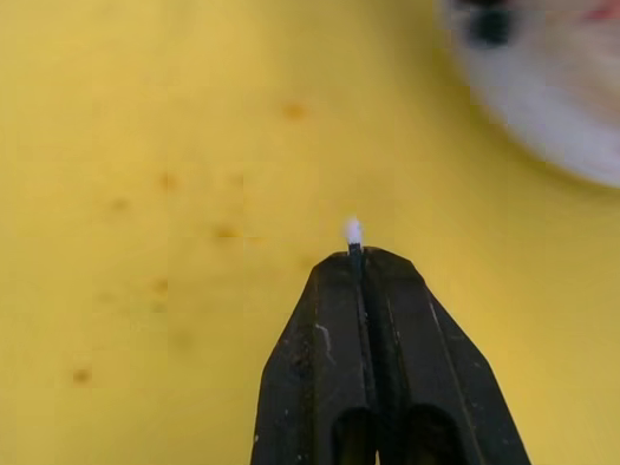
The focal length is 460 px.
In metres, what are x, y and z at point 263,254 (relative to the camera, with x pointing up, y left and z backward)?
(-0.006, 0.012, -0.125)

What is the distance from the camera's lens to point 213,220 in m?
0.125

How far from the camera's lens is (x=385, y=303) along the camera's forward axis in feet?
0.246

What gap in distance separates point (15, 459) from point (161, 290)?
1.84 inches

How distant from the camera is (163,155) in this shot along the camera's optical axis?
0.128m

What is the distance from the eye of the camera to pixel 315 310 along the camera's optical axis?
74mm

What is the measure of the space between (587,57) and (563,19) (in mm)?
13

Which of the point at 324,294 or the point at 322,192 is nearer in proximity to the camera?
the point at 324,294

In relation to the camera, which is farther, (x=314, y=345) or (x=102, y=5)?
(x=102, y=5)

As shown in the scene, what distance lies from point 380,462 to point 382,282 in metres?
0.028

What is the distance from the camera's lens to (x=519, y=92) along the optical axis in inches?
5.53

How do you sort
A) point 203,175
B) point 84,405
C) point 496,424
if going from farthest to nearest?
1. point 203,175
2. point 84,405
3. point 496,424

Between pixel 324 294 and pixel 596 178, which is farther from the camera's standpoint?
pixel 596 178

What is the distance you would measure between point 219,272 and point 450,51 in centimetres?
10.6

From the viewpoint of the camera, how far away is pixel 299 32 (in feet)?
0.476

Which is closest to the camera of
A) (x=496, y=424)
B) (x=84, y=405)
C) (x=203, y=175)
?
(x=496, y=424)

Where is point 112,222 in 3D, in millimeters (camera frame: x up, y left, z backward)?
(3, 52, -121)

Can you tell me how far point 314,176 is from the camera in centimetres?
13.3

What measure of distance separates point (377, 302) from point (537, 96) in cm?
10.3

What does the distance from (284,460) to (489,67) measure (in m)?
0.132

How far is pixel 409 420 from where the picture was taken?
0.061 metres

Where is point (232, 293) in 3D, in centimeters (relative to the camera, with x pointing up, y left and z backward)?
(-1.6, 2.0, -12.1)

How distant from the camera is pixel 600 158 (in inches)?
5.54
